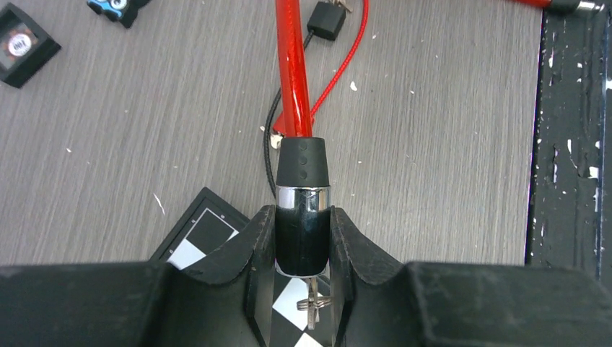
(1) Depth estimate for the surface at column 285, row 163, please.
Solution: The surface at column 285, row 163 appears at a camera distance of 0.13 m.
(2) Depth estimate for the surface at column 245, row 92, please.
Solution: The surface at column 245, row 92 appears at a camera distance of 0.34 m.
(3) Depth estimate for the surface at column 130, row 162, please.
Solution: The surface at column 130, row 162 appears at a camera distance of 0.34 m.
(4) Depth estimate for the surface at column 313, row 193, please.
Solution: The surface at column 313, row 193 appears at a camera distance of 0.13 m.
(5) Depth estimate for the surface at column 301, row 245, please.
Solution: The surface at column 301, row 245 appears at a camera distance of 0.13 m.
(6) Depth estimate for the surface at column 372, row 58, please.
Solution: The surface at column 372, row 58 appears at a camera distance of 0.34 m.
